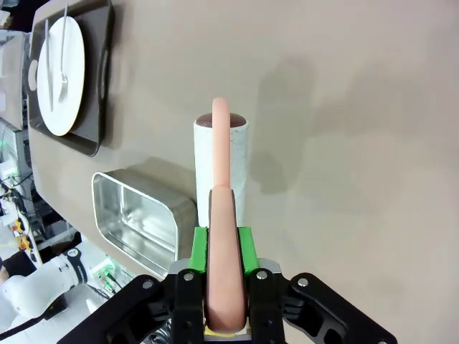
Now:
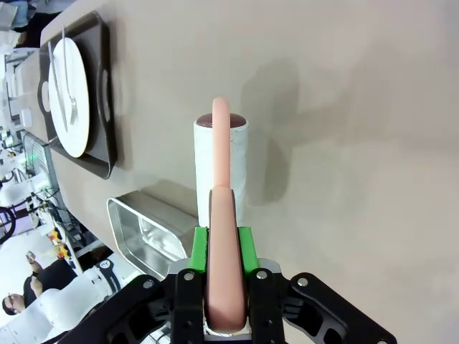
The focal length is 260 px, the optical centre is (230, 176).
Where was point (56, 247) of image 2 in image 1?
[18, 238]
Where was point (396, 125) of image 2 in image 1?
[375, 113]
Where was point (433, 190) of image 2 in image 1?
[405, 169]
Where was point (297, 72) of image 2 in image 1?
[295, 64]
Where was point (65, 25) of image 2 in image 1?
[69, 4]
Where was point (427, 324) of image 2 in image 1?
[402, 298]
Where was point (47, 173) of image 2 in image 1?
[16, 160]
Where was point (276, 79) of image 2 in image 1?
[276, 69]
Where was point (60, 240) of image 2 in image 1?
[23, 231]
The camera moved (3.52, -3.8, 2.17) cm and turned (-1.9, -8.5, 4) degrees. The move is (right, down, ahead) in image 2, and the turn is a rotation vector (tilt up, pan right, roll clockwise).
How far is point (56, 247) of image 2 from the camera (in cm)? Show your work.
In image 1: (18, 238)
Lens distortion: too large to triangulate
Depth ≈ 166.5 cm
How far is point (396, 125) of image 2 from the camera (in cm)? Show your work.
In image 1: (375, 113)
Lens distortion: too large to triangulate
Depth ≈ 17.1 cm
